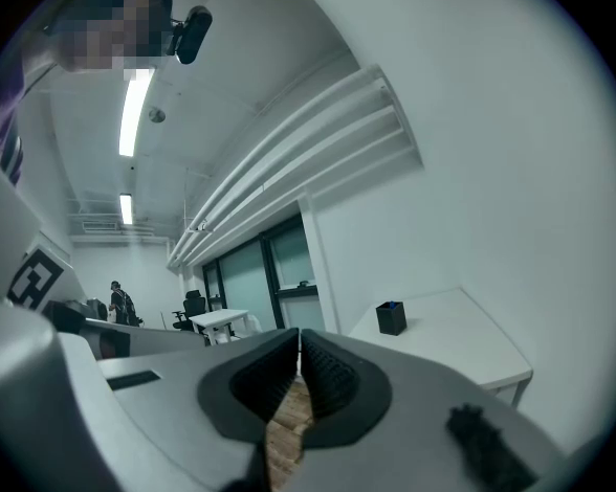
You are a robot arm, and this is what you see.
<question>Less than 3.5 feet from the camera: is that where pixel (251, 109) is? Answer yes or no.</question>
<answer>No.</answer>
<question>Identify the one closer to the camera: pixel (314, 307) or pixel (167, 209).</question>
<answer>That would be pixel (314, 307).</answer>
<question>From where this photo was taken, how far away is pixel (397, 330)? (in feet) No need to be exact.</question>
<answer>Close to 2 feet.</answer>
<question>From where this photo was taken, how far away is pixel (254, 236)? (in feet) No need to be exact.</question>
<answer>It's about 7 feet away.</answer>
<question>Depth comparison between pixel (190, 323) and pixel (443, 221): which is farther?</question>
<answer>Probably pixel (190, 323).</answer>
